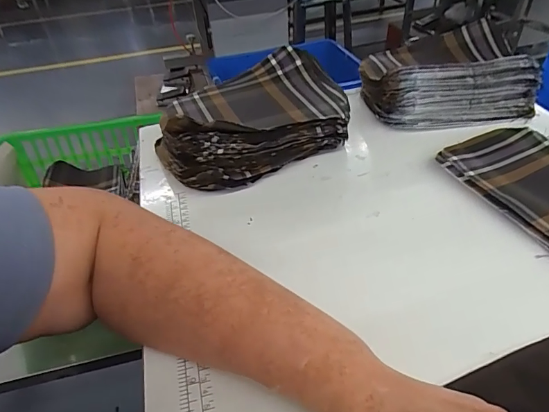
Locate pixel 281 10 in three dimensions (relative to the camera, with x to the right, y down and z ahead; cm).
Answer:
(2.9, -81.3, 170.4)

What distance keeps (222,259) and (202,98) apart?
0.901 feet

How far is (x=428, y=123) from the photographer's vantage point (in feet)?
1.655

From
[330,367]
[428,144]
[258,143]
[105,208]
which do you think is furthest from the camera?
[428,144]

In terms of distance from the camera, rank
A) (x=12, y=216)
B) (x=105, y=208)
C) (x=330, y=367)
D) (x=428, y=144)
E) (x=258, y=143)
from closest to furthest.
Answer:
(x=330, y=367) < (x=12, y=216) < (x=105, y=208) < (x=258, y=143) < (x=428, y=144)

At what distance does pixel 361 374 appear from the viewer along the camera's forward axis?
0.217m

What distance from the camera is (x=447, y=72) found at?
484mm

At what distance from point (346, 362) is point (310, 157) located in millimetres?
297

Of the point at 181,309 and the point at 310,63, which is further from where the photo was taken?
the point at 310,63

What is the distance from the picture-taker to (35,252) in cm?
24.6

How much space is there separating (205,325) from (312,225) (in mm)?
173

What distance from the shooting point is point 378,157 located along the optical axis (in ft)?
1.583

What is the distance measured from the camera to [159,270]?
0.868 feet

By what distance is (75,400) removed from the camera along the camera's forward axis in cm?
100.8

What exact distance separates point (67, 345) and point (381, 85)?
1.934ft

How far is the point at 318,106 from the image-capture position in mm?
468

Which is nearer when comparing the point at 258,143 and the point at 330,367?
the point at 330,367

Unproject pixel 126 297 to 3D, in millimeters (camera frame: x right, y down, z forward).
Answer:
(-100, 62, 265)

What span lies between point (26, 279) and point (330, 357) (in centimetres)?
18.7

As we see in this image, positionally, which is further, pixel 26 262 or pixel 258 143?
pixel 258 143

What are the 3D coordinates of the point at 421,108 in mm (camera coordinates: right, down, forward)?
(182, -120, 495)

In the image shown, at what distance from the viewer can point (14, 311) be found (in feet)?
0.776

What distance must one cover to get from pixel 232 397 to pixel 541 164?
0.404 m
